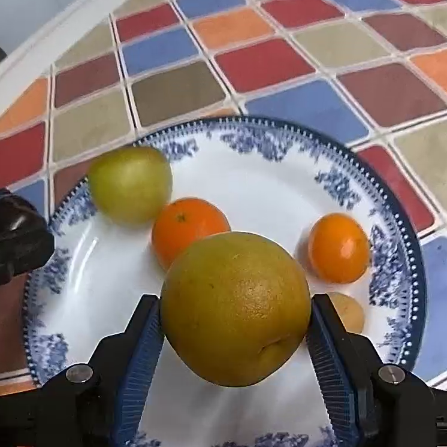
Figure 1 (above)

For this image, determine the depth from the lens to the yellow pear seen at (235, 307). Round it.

10cm

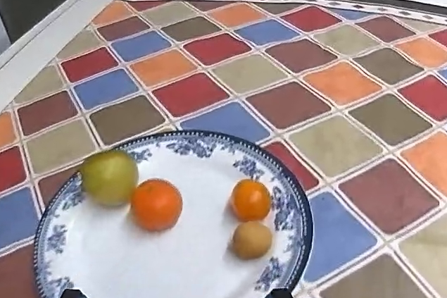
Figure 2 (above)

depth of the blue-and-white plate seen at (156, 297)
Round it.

30cm

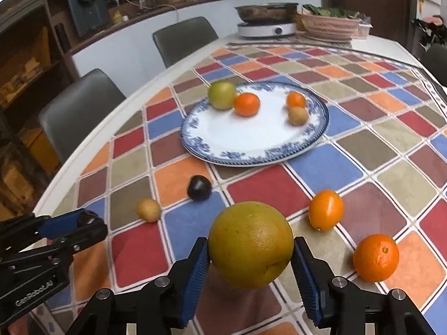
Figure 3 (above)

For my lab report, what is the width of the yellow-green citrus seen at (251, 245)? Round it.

4cm

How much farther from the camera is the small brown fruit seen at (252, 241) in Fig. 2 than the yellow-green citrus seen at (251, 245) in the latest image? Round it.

20cm

